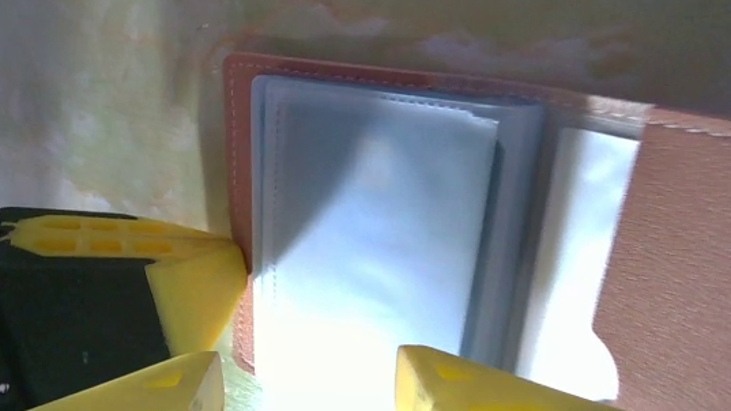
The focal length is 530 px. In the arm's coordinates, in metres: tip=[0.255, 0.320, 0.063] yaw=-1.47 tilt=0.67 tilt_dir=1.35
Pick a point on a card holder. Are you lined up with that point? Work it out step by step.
Card holder: pixel (663, 305)
Where the gripper would land if lowered vertically: (399, 299)
Gap right in the picture ≈ 0.049 m
Gap up in the picture ≈ 0.005 m
Picture right, in the arm's axes = (cos(yaw), sin(yaw)) = (cos(-1.47), sin(-1.47)) = (0.101, -0.995)
Picture up, in the arm's axes = (-sin(yaw), cos(yaw)) = (0.995, 0.101)
Move = gap right * picture right + gap up * picture up = 0.049 * (0.101, -0.995) + 0.005 * (0.995, 0.101) = (0.010, -0.048) m
New position = tip + move = (0.255, 0.320) + (0.010, -0.048) = (0.265, 0.272) m
Distance to move = sqrt(0.010^2 + (-0.048)^2) = 0.049 m
Lined up (within 0.02 m)? 0.049 >= 0.02, so no
